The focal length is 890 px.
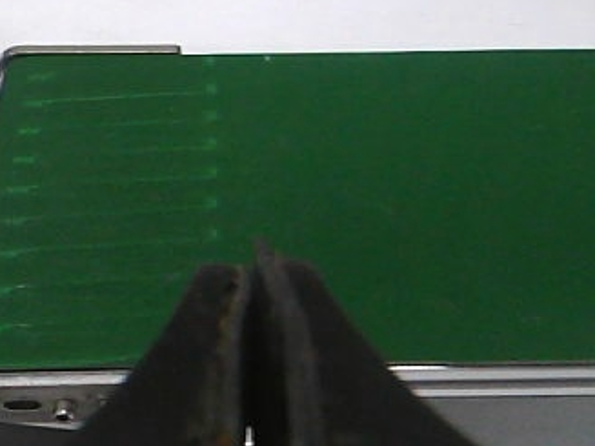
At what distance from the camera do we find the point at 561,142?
365 mm

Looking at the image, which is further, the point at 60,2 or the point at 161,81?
the point at 60,2

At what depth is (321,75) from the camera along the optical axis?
1.249 feet

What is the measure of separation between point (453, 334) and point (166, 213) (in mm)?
112

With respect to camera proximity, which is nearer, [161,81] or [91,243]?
[91,243]

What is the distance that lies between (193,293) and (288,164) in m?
0.250

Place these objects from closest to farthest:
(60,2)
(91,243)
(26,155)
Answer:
(91,243)
(26,155)
(60,2)

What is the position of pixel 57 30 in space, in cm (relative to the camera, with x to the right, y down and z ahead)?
(-13.4, -10.7, 48.4)

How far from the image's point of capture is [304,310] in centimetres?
9.8

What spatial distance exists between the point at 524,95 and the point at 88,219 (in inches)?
7.42

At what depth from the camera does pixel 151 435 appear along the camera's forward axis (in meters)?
0.073

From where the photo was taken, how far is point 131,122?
36.0cm

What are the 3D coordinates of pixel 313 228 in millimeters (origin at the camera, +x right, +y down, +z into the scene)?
(6, 2, 334)

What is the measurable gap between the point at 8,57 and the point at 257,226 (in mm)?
140

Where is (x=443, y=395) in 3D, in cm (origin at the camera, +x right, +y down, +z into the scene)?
(4.8, 5.7, 31.1)

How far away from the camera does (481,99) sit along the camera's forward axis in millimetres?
378

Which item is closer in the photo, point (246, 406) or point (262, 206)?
point (246, 406)

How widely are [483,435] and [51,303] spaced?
0.545 ft

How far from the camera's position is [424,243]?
0.333 meters

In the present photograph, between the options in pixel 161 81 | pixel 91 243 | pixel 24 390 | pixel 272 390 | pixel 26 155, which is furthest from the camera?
pixel 161 81

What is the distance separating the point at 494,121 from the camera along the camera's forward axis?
0.370 meters

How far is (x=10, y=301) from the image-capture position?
1.012 feet

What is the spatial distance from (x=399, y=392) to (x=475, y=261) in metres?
0.254
